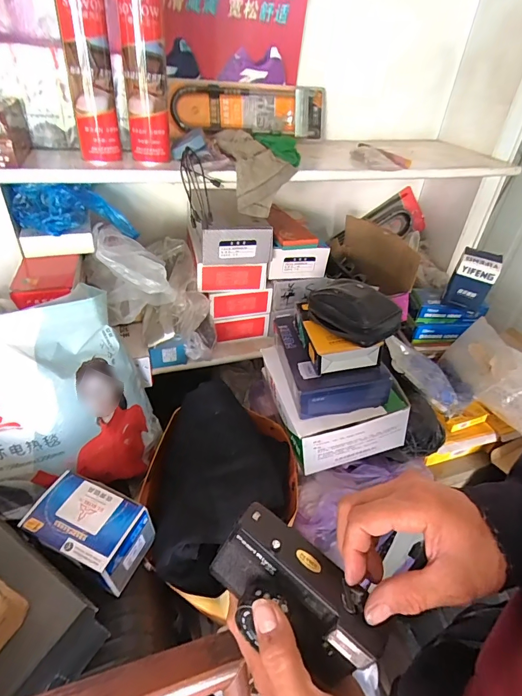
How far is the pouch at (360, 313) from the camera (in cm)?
61.8
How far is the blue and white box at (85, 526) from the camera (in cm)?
52.6
